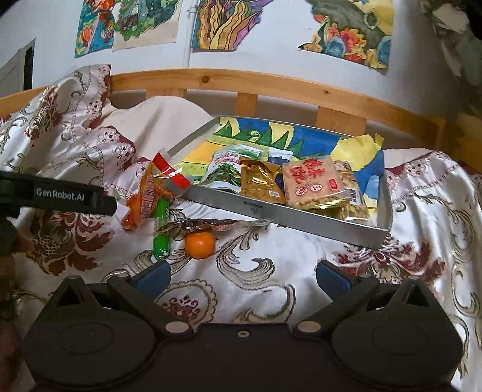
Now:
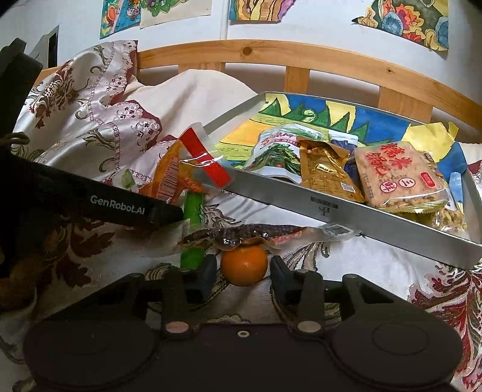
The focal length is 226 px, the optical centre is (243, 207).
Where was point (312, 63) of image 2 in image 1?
[259, 89]
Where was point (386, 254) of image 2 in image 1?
[301, 237]
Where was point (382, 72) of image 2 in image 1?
[319, 93]
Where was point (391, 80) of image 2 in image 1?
[327, 100]
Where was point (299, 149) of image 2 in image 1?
[241, 167]
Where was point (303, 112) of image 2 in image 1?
[250, 133]
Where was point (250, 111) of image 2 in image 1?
[207, 133]
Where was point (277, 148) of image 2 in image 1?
[224, 167]
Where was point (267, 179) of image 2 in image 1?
[215, 191]
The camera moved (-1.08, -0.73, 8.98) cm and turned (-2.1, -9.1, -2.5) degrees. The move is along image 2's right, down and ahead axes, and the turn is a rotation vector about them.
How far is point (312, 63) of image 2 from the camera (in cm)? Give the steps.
In image 1: (259, 89)
Lens distortion: too large to triangulate
Estimated depth ≈ 34.8 cm
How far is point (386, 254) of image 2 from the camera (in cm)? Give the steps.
In image 1: (301, 237)
Lens distortion: too large to triangulate
Estimated depth ≈ 15.2 cm
